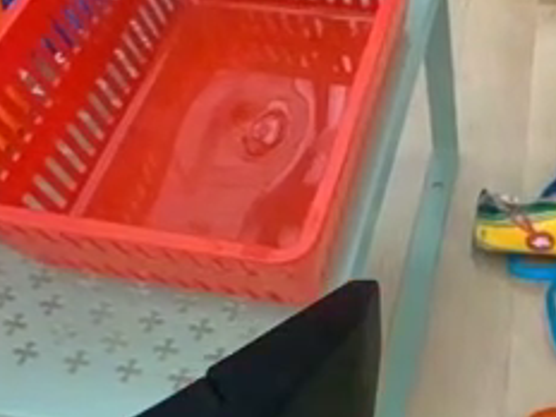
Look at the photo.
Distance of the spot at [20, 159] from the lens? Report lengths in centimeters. That's 25.6 centimeters.
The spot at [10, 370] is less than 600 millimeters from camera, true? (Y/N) Y
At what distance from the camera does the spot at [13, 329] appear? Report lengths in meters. The camera is 0.259 meters from the spot at [13, 329].
